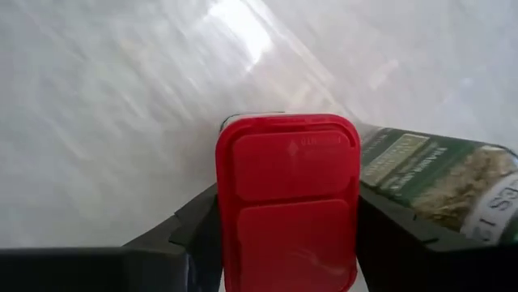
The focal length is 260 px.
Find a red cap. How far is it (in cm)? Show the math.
Position in the image: (288, 155)
Edges: (218, 203), (356, 203)
Size in pixels = 356 - 218 = 138 px
True size ≈ 4.5 cm
Distance = focal length · true size / size in pixels = 260 · 4.5 / 138 = 8.5 cm
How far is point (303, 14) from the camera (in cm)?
15.6
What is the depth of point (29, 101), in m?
0.15
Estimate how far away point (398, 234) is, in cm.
6.7
